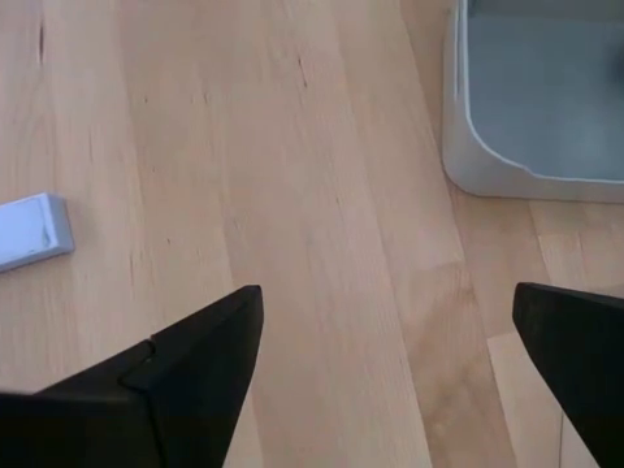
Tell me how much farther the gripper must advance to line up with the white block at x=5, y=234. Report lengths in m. 0.129
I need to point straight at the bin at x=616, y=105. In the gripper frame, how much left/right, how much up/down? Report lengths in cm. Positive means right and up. (15.9, 3.8)
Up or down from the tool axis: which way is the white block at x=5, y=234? down
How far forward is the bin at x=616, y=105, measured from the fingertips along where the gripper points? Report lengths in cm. 19.0
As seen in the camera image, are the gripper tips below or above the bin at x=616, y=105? below
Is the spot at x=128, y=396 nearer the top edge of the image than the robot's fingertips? no
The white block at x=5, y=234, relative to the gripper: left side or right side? left
